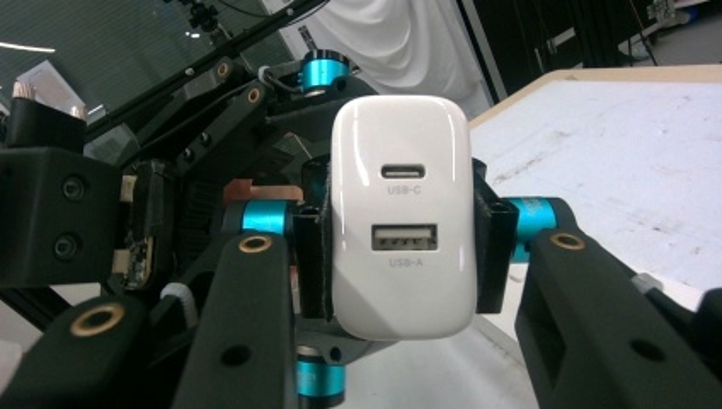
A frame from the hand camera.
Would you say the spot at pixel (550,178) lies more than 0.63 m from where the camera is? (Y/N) N
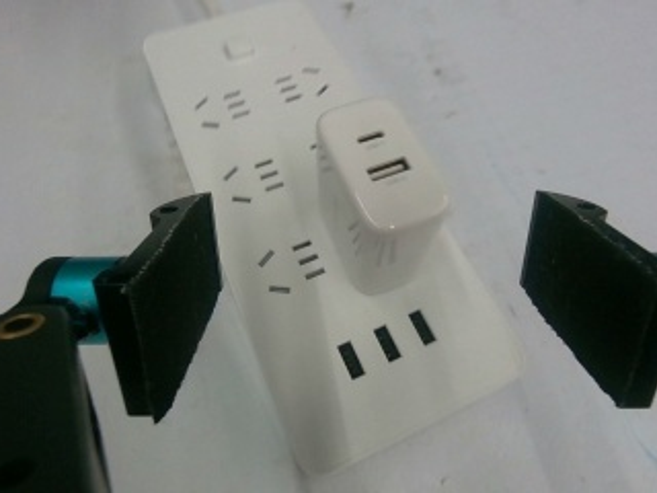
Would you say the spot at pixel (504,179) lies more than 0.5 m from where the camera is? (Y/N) N
